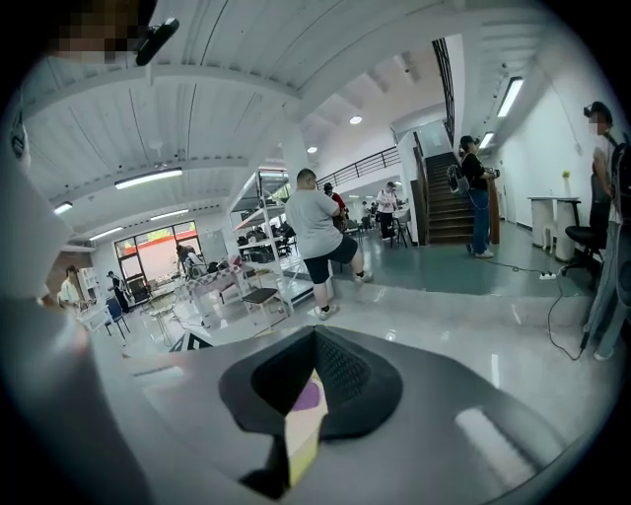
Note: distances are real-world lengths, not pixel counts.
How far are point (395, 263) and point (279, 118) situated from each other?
8.805 ft

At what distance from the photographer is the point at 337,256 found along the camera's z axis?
1.555 meters

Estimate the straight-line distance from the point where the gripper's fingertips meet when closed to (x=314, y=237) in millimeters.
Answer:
1347

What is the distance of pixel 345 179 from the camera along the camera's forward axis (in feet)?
22.556

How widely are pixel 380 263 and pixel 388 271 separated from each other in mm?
367

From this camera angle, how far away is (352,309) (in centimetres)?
172.0

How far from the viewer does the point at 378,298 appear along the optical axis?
1.624 metres

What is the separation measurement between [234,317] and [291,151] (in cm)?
253.7

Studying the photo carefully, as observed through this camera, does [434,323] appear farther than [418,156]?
No

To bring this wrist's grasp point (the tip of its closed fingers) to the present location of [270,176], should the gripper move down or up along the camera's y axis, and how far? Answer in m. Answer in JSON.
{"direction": "up", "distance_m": 1.062}

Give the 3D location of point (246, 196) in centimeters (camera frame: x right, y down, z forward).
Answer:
(-114.5, -93.1, 223.3)

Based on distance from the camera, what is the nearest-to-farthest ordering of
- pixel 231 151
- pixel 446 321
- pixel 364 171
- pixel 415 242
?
pixel 446 321 → pixel 231 151 → pixel 415 242 → pixel 364 171

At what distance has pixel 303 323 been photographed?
166.4 cm

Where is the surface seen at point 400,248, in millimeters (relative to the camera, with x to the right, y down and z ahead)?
(1677, -103, 2732)

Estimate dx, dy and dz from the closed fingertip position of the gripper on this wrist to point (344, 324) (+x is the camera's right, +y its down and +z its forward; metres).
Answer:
(0.308, 0.709, 1.392)

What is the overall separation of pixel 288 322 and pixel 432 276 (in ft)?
5.844

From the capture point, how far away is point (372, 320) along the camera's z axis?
1446 mm

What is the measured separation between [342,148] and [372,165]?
5.698 ft

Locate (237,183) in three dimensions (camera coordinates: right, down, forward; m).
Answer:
(-2.003, -1.749, 3.296)

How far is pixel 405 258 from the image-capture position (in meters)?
2.139

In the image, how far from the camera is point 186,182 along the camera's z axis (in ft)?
8.544

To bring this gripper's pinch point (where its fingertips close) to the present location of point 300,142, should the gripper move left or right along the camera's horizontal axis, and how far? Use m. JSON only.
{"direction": "left", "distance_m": 0.216}

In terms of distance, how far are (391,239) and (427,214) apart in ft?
3.770

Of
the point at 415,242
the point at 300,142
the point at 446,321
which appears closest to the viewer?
the point at 446,321

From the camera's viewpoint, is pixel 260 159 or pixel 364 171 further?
pixel 364 171

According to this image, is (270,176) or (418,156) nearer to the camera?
(270,176)

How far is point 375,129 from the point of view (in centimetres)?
505.6
